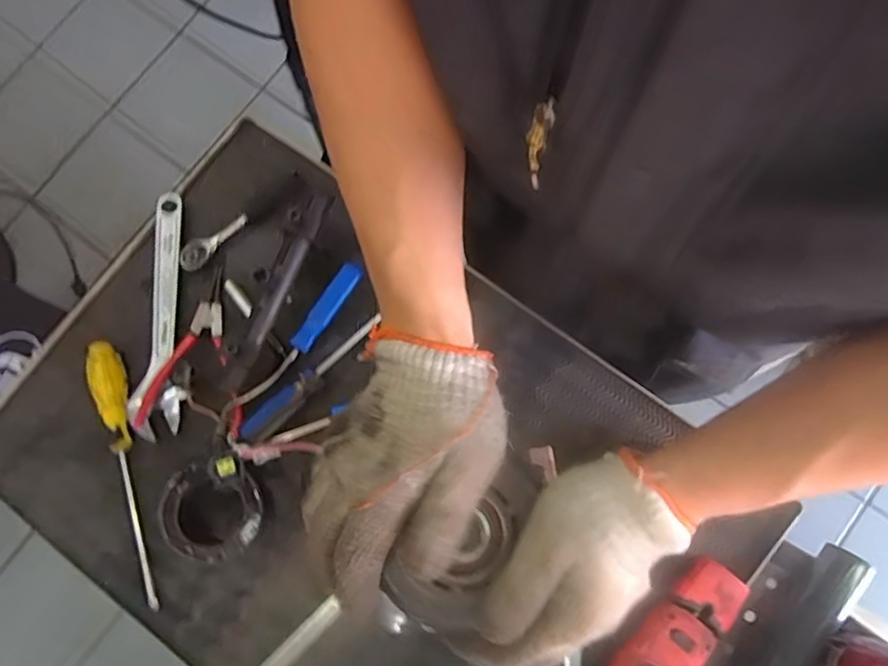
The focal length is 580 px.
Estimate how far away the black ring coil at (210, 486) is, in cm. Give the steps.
Opposite edges: (212, 456), (211, 564)
True span parallel to the image plane ≈ 10.0 cm
Span in pixels = √((212 - 211)² + (564 - 456)²) = 108 px
Depth = focal length · true span / span in pixels = 580 · 10.0 / 108 = 53.7 cm
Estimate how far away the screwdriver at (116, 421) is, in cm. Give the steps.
Opposite edges: (92, 342), (159, 609)
True span parallel to the image plane ≈ 26.1 cm
Span in pixels = √((159 - 92)² + (609 - 342)²) = 275 px
Depth = focal length · true span / span in pixels = 580 · 26.1 / 275 = 55.0 cm
